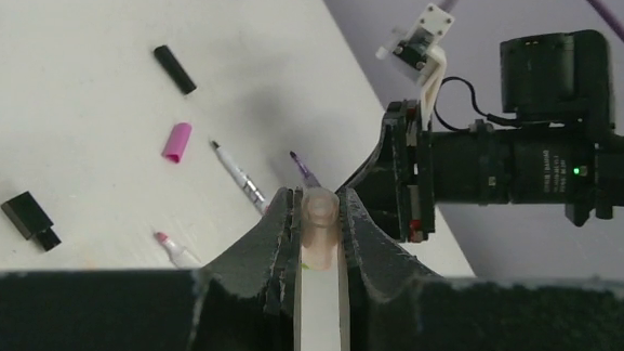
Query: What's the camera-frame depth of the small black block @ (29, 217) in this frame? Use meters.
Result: ~0.222 m
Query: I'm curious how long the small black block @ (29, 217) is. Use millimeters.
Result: ~34 mm
